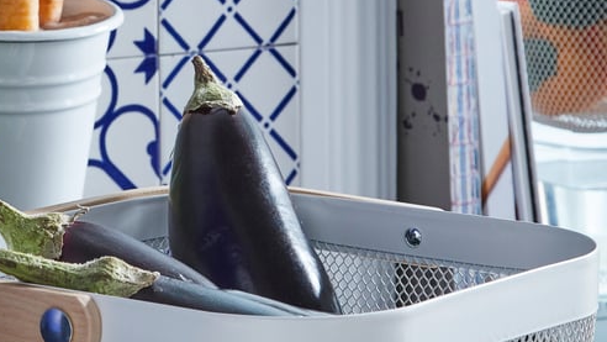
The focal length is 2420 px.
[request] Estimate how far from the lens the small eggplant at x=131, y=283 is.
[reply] 1.18 metres.
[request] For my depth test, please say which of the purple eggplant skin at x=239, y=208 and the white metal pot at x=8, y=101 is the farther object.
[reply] The white metal pot.
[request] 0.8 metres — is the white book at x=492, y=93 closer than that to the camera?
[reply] No.
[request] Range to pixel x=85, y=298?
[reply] 1.15 metres.
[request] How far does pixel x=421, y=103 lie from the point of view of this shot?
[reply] 1.86 metres.
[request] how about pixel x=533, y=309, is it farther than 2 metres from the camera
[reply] No.
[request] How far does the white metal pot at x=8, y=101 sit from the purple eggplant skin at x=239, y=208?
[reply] 0.28 metres.
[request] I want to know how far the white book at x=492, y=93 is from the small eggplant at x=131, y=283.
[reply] 0.75 metres.
